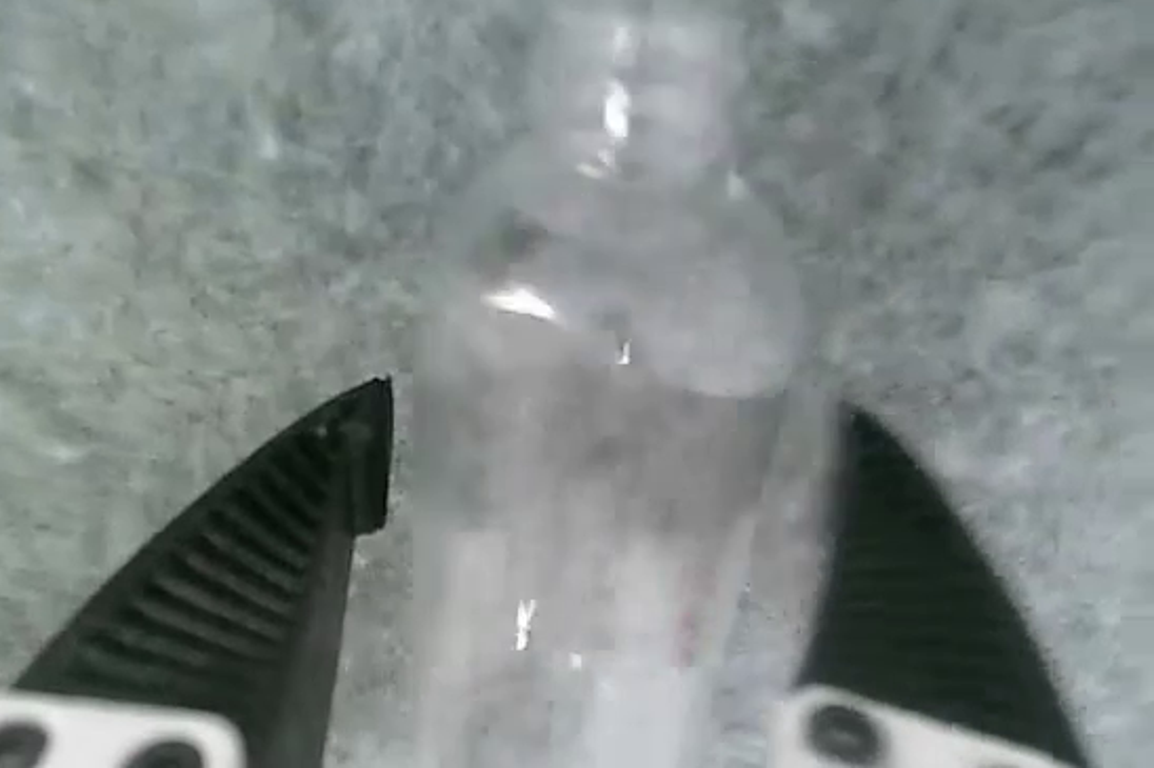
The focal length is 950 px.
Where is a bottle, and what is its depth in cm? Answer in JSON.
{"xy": [613, 327], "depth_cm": 12.2}
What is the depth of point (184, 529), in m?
0.10
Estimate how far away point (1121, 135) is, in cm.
11.8
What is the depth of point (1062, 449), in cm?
13.9
